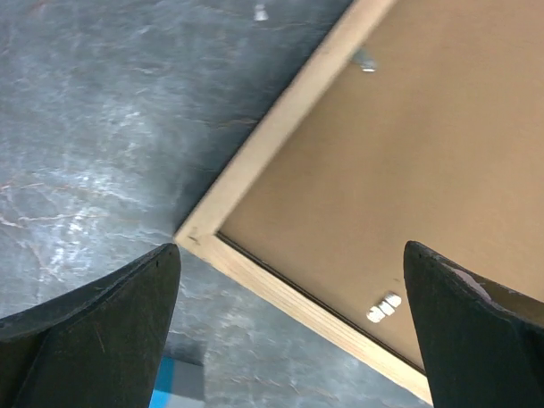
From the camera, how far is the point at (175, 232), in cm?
22.1 centimetres
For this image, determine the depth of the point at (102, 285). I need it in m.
0.103 metres
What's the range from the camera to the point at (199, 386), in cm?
22.3 centimetres
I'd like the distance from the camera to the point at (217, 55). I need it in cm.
20.6 centimetres
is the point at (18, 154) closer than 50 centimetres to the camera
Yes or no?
Yes
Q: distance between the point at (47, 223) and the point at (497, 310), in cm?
21.0 centimetres
